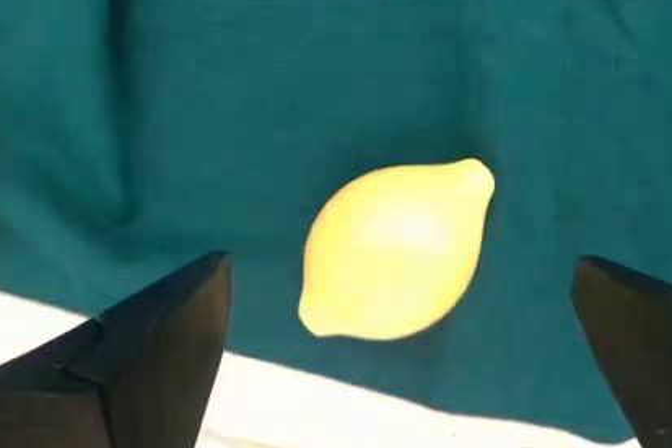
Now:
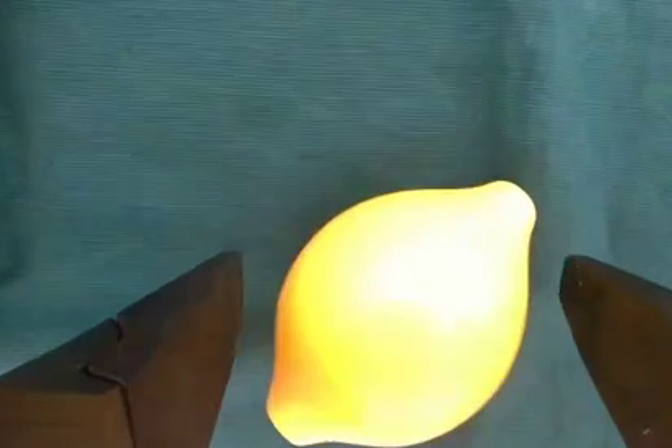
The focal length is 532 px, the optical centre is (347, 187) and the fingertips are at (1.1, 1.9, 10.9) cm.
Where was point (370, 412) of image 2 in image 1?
[367, 316]
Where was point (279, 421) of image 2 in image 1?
[305, 318]
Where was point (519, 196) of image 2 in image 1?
[483, 171]
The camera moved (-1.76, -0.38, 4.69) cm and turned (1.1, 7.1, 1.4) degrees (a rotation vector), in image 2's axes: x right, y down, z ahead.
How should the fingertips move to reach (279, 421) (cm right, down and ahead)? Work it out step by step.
In image 1: (305, 318)
Lens distortion: small
Without the rotation = (305, 318) rotated by (-1.1, -7.1, -1.4) degrees = (241, 333)
Parallax in y = 333 - 421 = -88 px
Pixels from centre = 333 - 187 = 146 px
Depth = (focal length * move down - pixels from centre * move ahead) / parallax = (532 * (-0.38) - 146 * 4.69) / (-88) = (-202.16 - 684.74) / (-88) = -886.9 / (-88) = 10.1 cm
Right of the camera = (x - centre x) * depth / focal length = (279 - 347) * 10.1 / 532 = -1.3 cm
Down from the camera = (y - centre y) * depth / focal length = (421 - 187) * 10.1 / 532 = 4.4 cm
From the fingertips = (right, down, depth) - fingertips = (-1.3, 4.4, 10.1) - (1.1, 1.9, 10.9) = (-2.4, 2.5, -0.8) cm
Would closing now pinch that exact spot? no
